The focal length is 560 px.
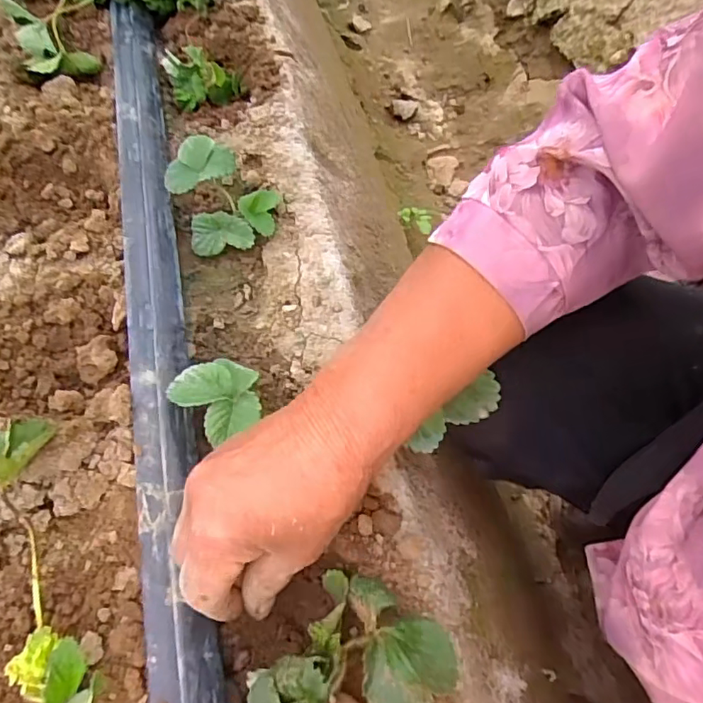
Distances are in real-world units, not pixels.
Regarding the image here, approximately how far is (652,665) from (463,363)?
21.0 cm

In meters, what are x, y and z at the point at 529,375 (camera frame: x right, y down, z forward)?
(0.102, 0.014, 0.320)

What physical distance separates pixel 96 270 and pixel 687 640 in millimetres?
437

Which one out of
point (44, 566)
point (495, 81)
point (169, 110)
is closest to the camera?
point (44, 566)

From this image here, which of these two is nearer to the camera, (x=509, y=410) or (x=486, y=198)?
(x=486, y=198)

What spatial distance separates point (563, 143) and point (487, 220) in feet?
0.172

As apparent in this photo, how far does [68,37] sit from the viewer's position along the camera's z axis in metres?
0.549

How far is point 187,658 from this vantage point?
0.274 m

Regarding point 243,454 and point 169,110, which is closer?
point 243,454

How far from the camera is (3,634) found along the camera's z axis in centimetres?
30.8

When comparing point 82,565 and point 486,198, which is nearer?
point 486,198

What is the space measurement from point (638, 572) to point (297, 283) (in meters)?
0.284

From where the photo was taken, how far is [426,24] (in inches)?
40.71

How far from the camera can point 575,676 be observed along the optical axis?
0.513 meters

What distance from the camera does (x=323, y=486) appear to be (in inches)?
10.09

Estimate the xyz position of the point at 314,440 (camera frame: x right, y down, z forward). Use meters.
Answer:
(-0.017, 0.041, 0.259)

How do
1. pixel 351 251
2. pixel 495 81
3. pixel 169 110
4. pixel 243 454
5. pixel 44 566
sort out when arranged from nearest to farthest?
pixel 243 454 < pixel 44 566 < pixel 351 251 < pixel 169 110 < pixel 495 81

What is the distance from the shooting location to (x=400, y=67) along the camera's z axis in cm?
99.3

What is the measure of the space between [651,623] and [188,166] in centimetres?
41.3

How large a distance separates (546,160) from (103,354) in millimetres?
309

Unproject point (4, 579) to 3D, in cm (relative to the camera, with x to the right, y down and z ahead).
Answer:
(-19.2, 12.6, 30.8)

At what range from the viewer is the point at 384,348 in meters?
0.264

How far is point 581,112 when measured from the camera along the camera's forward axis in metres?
0.270
